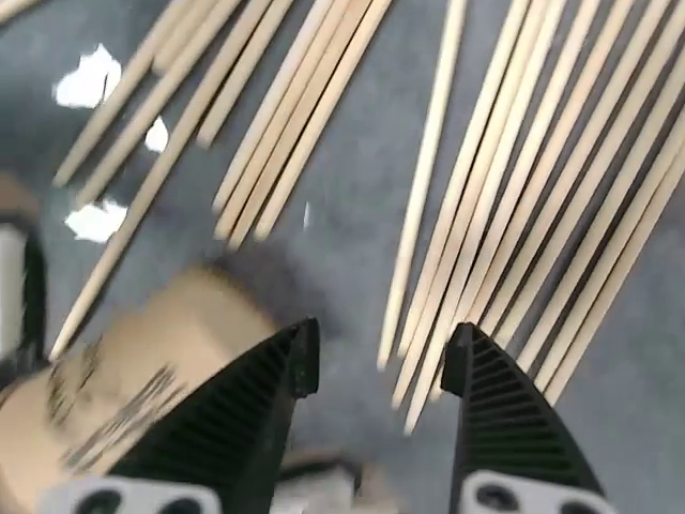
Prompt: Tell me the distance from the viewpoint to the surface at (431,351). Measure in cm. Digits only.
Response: 20.4

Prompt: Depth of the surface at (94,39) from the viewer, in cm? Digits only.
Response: 17.2

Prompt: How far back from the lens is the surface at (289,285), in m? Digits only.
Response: 0.200

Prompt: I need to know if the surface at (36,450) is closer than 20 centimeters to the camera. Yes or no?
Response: Yes.

